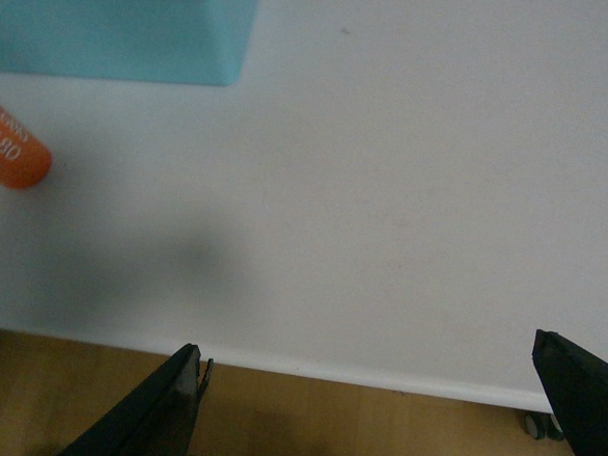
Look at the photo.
**How far is the cylinder at <10, 151> laterally from where the fingertips are? Roughly is fine.**
23 cm to the left

**How far must the end effector move forward until its tips are level with the cylinder at <10, 151>? Roughly is fine.**
22 cm

